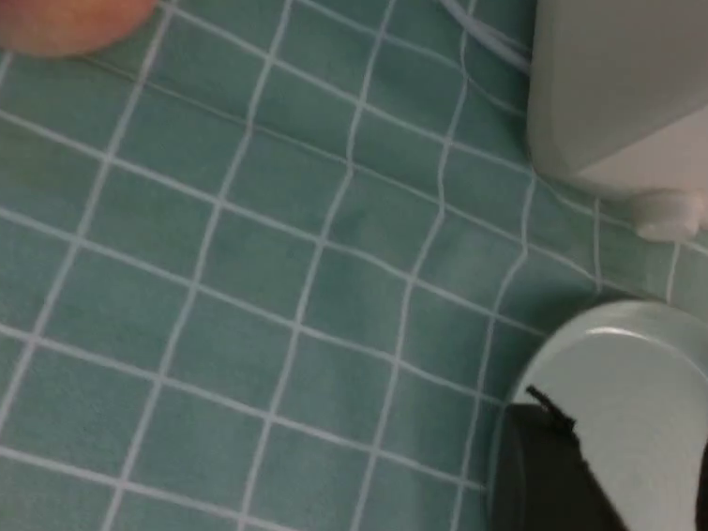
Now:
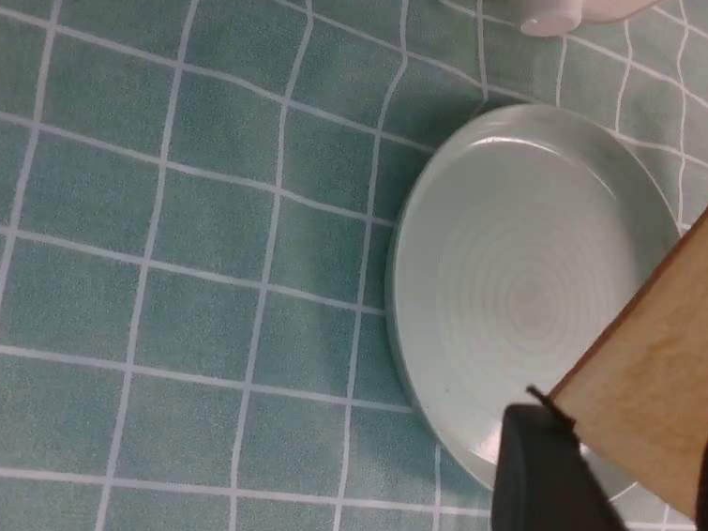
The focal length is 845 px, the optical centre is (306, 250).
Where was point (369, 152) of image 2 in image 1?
[483, 331]
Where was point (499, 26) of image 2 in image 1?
[615, 227]
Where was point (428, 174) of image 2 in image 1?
[539, 362]
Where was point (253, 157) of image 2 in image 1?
[377, 327]
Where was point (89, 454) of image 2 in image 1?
out of view
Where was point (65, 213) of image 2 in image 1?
[207, 366]
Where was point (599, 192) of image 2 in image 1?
[705, 394]
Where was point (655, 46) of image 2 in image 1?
out of view
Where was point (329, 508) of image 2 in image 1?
out of view
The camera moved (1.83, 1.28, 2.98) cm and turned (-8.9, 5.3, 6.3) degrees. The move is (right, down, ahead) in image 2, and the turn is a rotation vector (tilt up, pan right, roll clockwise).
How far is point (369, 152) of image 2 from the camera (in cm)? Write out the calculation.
Same point in image 1: (483, 331)
Lens distortion: small
With the camera's turn undone = (483, 331) rotated by (8.9, -5.3, -6.3) degrees = (403, 184)
Disparity in x = 403 - 369 = 34 px
Pixels from centre = 403 - 306 = 97 px
Depth = (focal length * move right - pixels from centre * move ahead) / disparity = (845 * 1.83 - 97 * 2.98) / 34 = (1546.35 - 289.06) / 34 = 1257.29 / 34 = 37.0 cm
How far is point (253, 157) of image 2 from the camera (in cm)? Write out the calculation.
Same point in image 1: (377, 327)
Lens distortion: small
With the camera's turn undone = (377, 327) rotated by (8.9, -5.3, -6.3) degrees = (299, 192)
Disparity in x = 299 - 253 = 46 px
Pixels from centre = 299 - 306 = -7 px
Depth = (focal length * move right - pixels from centre * move ahead) / disparity = (845 * 1.83 - (-7) * 2.98) / 46 = (1546.35 - (-20.86)) / 46 = 1567.21 / 46 = 34.1 cm
